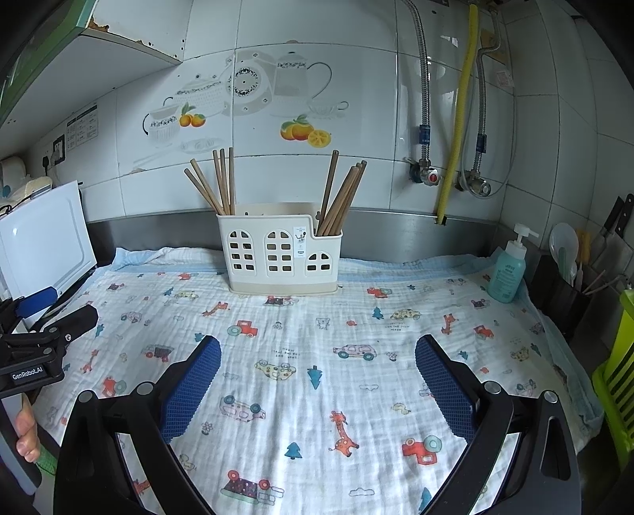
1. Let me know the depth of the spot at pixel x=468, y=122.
Maybe 367 millimeters.
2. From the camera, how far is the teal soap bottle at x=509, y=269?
The depth is 367 millimeters.
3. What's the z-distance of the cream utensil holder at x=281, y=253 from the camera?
I'd estimate 373 millimeters.
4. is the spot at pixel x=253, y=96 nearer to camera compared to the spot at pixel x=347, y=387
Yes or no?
No.
